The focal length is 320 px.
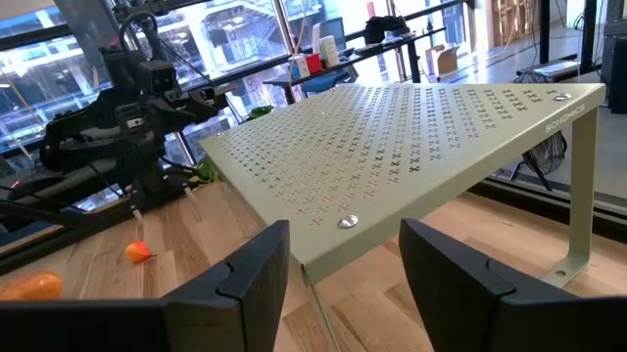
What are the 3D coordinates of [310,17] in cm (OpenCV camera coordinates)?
(-10.6, -177.2, 349.0)

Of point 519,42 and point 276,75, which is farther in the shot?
point 519,42

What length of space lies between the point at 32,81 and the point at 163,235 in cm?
345.7

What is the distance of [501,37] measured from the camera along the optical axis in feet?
14.26

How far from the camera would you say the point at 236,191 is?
0.22 m

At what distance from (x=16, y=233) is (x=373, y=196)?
1017mm

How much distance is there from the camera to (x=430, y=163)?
0.569 ft

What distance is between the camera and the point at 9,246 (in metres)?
0.66

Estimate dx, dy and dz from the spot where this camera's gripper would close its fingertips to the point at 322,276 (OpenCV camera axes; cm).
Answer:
(-0.9, 2.2, 2.2)

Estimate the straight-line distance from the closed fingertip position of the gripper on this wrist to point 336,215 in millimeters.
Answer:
44

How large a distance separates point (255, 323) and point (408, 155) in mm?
147

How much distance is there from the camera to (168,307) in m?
0.04

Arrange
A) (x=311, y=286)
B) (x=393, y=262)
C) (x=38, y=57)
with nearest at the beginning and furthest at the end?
(x=311, y=286)
(x=393, y=262)
(x=38, y=57)

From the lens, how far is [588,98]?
0.20 metres

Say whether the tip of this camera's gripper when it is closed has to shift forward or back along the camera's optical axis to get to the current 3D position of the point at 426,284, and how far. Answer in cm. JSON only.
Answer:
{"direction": "back", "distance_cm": 2.4}

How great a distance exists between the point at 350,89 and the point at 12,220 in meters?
0.91

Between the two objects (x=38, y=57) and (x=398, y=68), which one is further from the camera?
(x=398, y=68)

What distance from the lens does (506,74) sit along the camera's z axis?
11.620ft

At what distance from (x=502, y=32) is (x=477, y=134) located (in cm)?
512.2

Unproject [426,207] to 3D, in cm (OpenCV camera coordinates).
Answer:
(5.1, 1.5, 15.0)

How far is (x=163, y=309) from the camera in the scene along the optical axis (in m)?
0.04

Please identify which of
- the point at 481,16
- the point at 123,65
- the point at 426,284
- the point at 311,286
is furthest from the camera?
the point at 481,16

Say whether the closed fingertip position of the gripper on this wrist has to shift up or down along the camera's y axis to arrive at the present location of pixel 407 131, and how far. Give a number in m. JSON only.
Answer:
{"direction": "up", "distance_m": 0.051}

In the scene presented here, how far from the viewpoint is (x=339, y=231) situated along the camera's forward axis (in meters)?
0.14

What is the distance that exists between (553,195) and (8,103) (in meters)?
4.02

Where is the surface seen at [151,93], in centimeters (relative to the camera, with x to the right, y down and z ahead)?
(-28.3, -14.1, 53.0)

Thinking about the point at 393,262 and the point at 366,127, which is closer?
the point at 366,127
